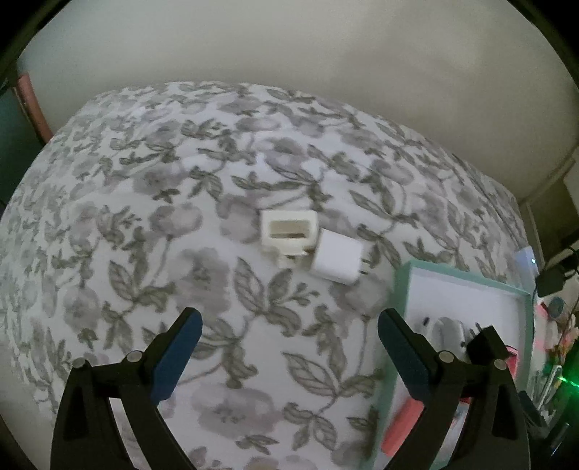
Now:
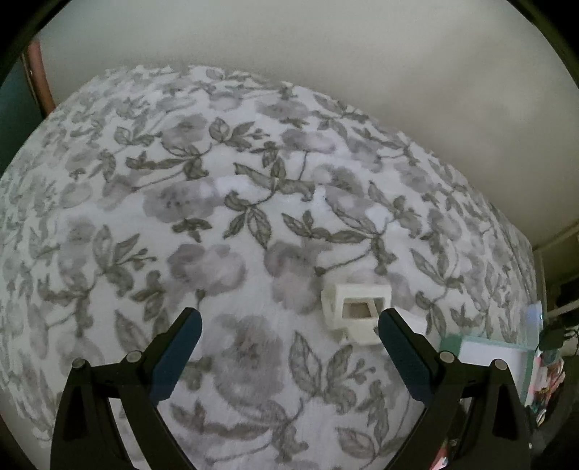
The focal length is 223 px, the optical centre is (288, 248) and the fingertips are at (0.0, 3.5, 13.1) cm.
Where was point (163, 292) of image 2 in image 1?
[144, 240]
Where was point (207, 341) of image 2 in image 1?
[172, 270]
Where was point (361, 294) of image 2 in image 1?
[285, 217]
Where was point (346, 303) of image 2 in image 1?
[272, 225]
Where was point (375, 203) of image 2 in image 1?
[311, 158]
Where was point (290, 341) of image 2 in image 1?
[234, 265]
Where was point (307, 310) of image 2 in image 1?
[248, 240]
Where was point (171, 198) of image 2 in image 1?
[152, 177]
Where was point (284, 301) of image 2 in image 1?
[230, 235]
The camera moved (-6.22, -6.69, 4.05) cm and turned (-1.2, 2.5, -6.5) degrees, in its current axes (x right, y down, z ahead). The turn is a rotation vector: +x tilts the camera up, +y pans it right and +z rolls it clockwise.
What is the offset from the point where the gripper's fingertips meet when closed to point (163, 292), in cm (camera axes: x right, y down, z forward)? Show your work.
Same point in image 1: (144, 240)
Lens distortion: too large to triangulate
Depth ~ 15.8 cm
Right of the camera ~ -10.2 cm
Down from the camera ~ 3.5 cm
Offset = (right, down, depth) - fingertips = (-10.2, 3.5, 15.8) - (0.0, 3.5, 13.1) = (-10.2, 0.0, 2.7) cm
Between the fingers? no
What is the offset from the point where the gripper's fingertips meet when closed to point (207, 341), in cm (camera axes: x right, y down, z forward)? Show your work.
Same point in image 1: (172, 270)
Lens distortion: too large to triangulate
Depth ~ 15.2 cm
Right of the camera ~ -6.2 cm
Down from the camera ~ 7.1 cm
Offset = (right, down, depth) - fingertips = (-6.2, 7.1, 15.2) - (0.0, 3.5, 13.1) = (-6.2, 3.6, 2.1) cm
Between the fingers? no
